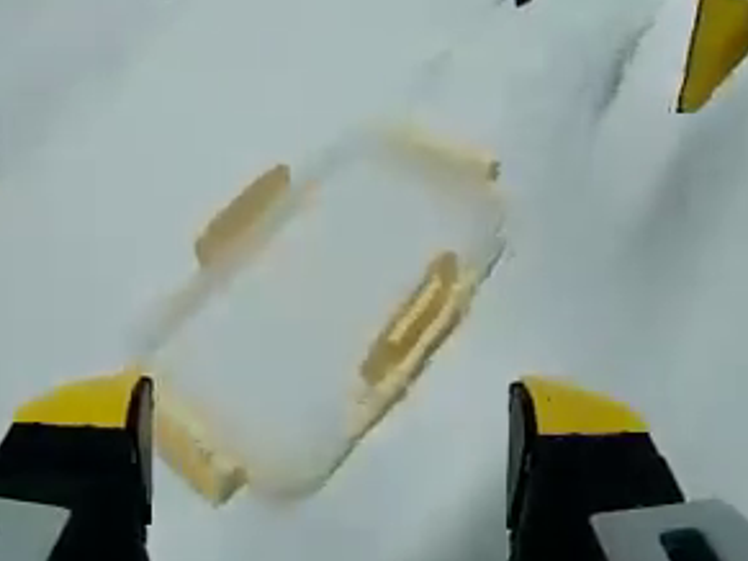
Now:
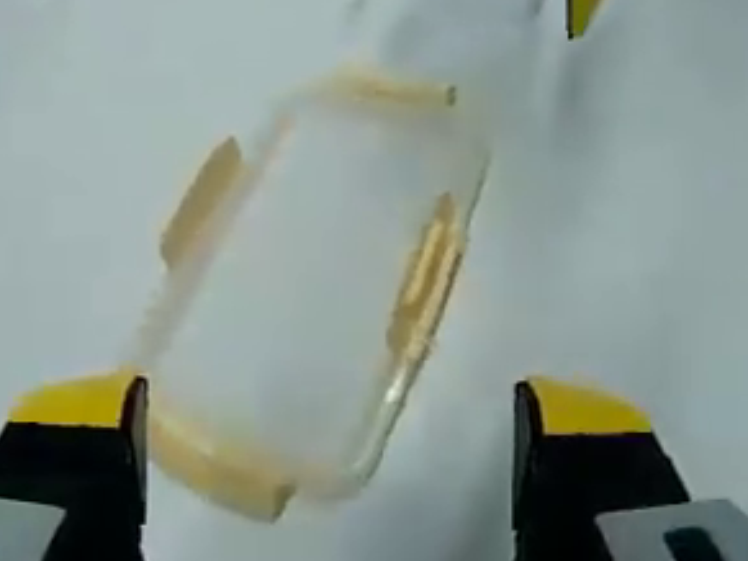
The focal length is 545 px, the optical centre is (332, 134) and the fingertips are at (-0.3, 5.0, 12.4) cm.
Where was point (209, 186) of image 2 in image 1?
[252, 203]
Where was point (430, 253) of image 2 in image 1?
[424, 305]
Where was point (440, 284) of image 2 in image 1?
[430, 335]
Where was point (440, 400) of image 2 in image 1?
[403, 436]
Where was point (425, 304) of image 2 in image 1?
[409, 350]
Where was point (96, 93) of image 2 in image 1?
[186, 98]
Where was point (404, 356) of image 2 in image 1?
[376, 390]
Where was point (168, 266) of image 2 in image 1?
[200, 265]
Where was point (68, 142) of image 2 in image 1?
[148, 136]
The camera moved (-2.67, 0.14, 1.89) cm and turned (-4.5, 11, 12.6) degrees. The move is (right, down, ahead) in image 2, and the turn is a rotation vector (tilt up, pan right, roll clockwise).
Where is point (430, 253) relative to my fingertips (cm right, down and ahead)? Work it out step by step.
Same point in image 1: (424, 305)
Lens distortion: small
Corrected for the turn = (424, 305) rotated by (4.5, -11, -12.6) degrees = (348, 245)
Disparity in x = 348 − 430 = -82 px
Pixels from centre = 348 − 332 = 16 px
Depth = (focal length × move right − pixels from centre × move ahead) / disparity = (545 × (-2.67) − 16 × 1.89) / (-82) = (-1455.15 − 30.24) / (-82) = -1485.39 / (-82) = 18.1 cm
Right of the camera ≈ 3.4 cm
Down from the camera ≈ 4.1 cm
Offset = (right, down, depth) − fingertips = (3.4, 4.1, 18.1) − (-0.3, 5.0, 12.4) = (3.7, -0.9, 5.7) cm
Between the fingers? no
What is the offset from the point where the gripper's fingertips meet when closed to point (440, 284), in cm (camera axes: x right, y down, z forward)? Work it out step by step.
Same point in image 1: (430, 335)
Lens distortion: small
Corrected for the turn = (430, 335) rotated by (4.5, -11, -12.6) degrees = (359, 270)
Disparity in x = 359 − 440 = -81 px
Pixels from centre = 359 − 332 = 27 px
Depth = (focal length × move right − pixels from centre × move ahead) / disparity = (545 × (-2.67) − 27 × 1.89) / (-81) = (-1455.15 − 51.03) / (-81) = -1506.18 / (-81) = 18.6 cm
Right of the camera ≈ 3.9 cm
Down from the camera ≈ 5.3 cm
Offset = (right, down, depth) − fingertips = (3.9, 5.3, 18.6) − (-0.3, 5.0, 12.4) = (4.2, 0.3, 6.2) cm
Between the fingers? no
